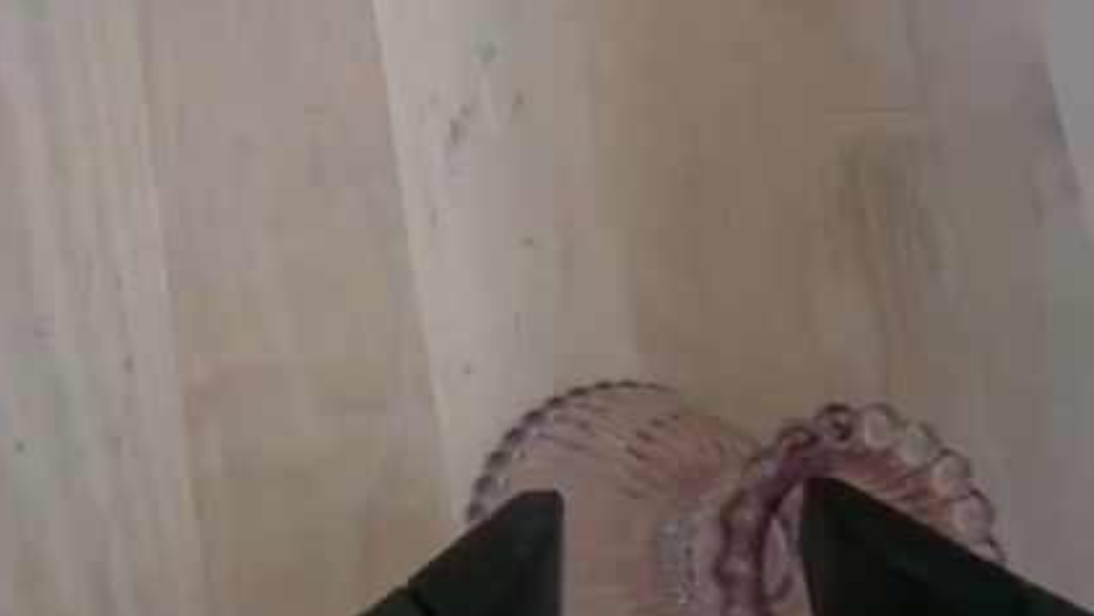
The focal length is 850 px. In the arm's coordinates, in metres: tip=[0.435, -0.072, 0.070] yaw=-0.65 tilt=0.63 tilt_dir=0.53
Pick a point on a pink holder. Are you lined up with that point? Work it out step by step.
Pink holder: at (671, 534)
Going straight down, the gripper lands at: (577, 528)
Offset right in the image ≈ 0.018 m
Offset up in the image ≈ -0.001 m
Image right, in the arm's axes = (cos(yaw), sin(yaw)) = (cos(-0.65), sin(-0.65)) = (0.796, -0.605)
Image up, in the arm's axes = (-sin(yaw), cos(yaw)) = (0.605, 0.796)
Move = offset right × image right + offset up × image up = 0.018 × (0.796, -0.605) + (-0.001) × (0.605, 0.796) = (0.014, -0.012) m
New position = tip + move = (0.435, -0.072) + (0.014, -0.012) = (0.449, -0.084) m
Distance to move = √(0.014² + (-0.012)²) = 0.018 m
Lined up (within 0.02 m)? 0.018 < 0.02, so yes
